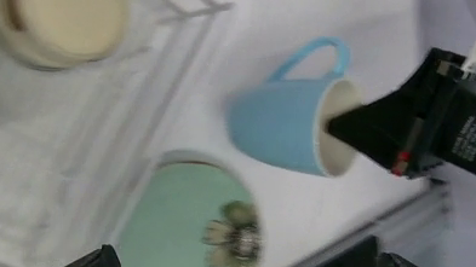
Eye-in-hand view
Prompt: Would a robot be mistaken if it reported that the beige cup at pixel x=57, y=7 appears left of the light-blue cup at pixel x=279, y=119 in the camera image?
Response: no

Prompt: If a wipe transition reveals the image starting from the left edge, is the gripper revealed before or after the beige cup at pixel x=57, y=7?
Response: after

